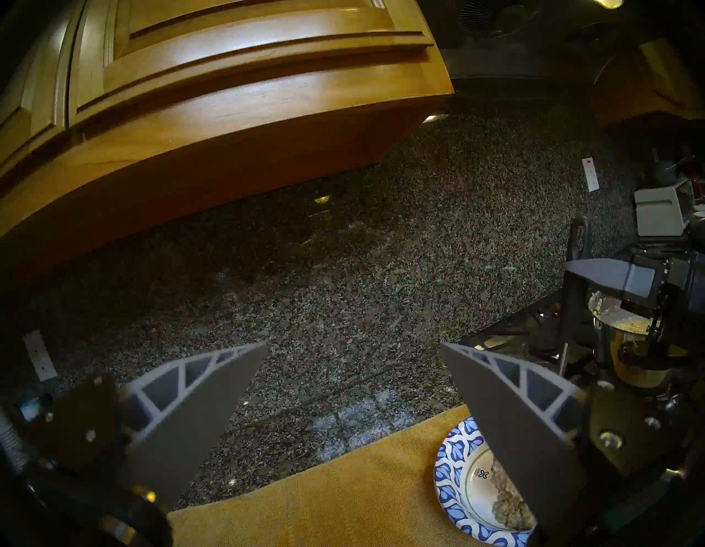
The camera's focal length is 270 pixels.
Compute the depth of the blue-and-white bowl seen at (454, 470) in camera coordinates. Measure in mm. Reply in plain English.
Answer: 283 mm, roughly.
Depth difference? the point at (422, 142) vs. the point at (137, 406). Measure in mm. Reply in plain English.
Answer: Just about 534 mm.
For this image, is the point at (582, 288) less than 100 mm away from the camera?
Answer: No.
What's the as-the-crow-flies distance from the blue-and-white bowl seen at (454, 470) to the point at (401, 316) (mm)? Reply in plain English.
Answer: roughly 356 mm
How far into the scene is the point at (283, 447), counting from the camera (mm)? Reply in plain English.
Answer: The point at (283, 447) sits about 456 mm away.
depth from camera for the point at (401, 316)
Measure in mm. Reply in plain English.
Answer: It's roughly 613 mm from the lens.
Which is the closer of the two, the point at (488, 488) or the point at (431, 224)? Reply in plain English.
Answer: The point at (488, 488) is closer.
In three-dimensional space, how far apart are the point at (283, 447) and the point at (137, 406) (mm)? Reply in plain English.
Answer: My estimate is 485 mm.
